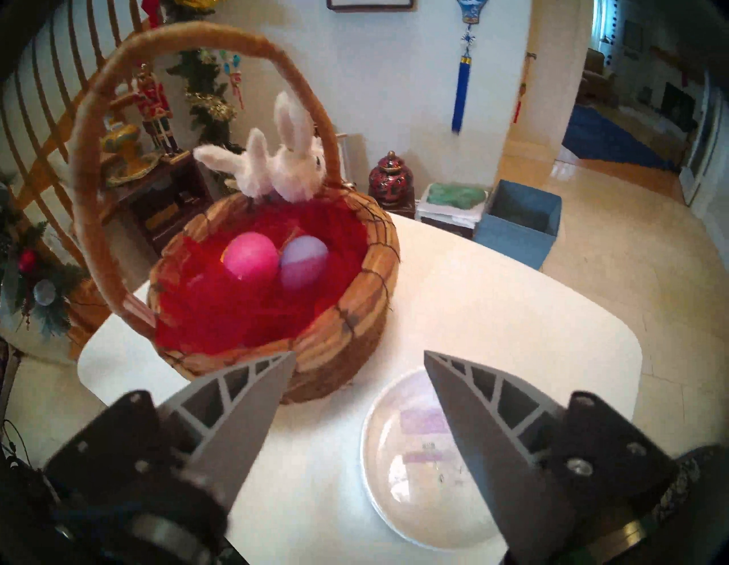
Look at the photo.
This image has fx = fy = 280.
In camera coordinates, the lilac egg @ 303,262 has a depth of 0.211 m.
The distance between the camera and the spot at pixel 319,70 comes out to 1.175 m.
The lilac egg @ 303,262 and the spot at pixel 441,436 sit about 0.188 m from each other.
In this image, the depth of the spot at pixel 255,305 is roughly 0.191 m.
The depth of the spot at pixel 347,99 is 1.276 m.
